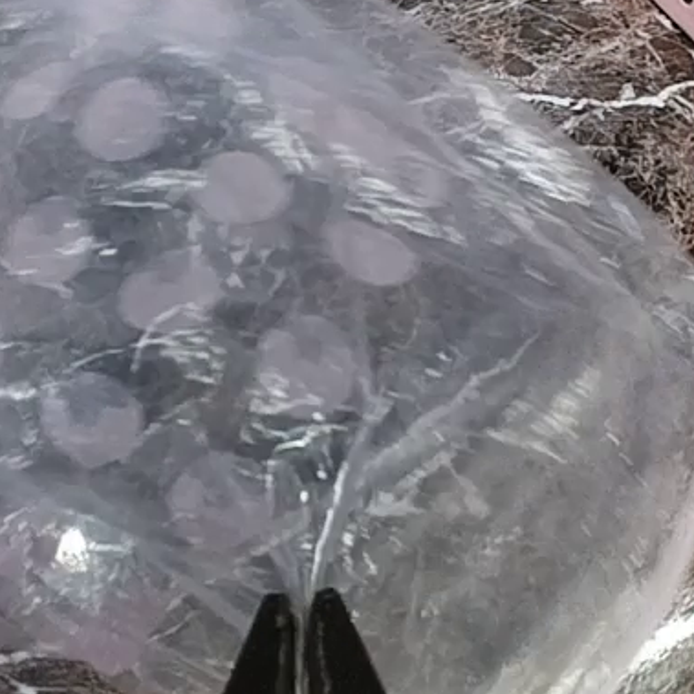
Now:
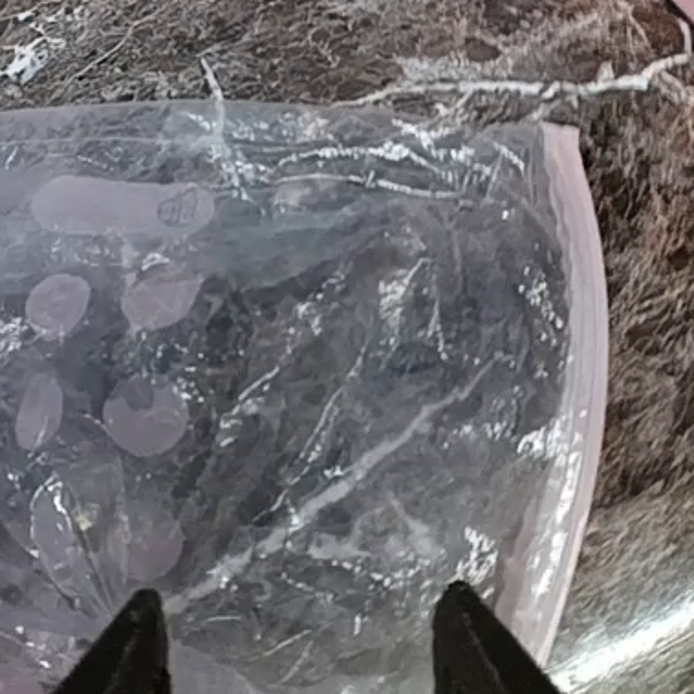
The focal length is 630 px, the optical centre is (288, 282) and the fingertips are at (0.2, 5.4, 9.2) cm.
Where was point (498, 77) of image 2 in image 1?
[534, 90]
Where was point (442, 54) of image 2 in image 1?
[483, 67]
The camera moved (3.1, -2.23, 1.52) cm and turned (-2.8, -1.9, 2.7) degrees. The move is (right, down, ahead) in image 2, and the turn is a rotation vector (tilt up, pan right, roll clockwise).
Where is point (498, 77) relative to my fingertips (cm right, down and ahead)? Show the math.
Match in image 1: (534, 90)
Lens distortion: too large to triangulate
Estimated depth: about 25.3 cm
Right of the camera: about 9.1 cm
Down from the camera: about -8.9 cm
From the fingertips = (right, down, depth) - fingertips = (9.1, -8.9, 25.3) - (0.2, 5.4, 9.2) = (8.9, -14.3, 16.1) cm
If I closed now, would that point be between the fingertips? no
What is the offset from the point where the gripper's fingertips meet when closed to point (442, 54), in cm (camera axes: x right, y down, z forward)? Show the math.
Match in image 1: (483, 67)
Lens distortion: too large to triangulate
Estimated depth: about 26.0 cm
Right of the camera: about 6.8 cm
Down from the camera: about -10.1 cm
From the fingertips = (right, down, depth) - fingertips = (6.8, -10.1, 26.0) - (0.2, 5.4, 9.2) = (6.6, -15.5, 16.8) cm
If I closed now, would that point be between the fingertips? no
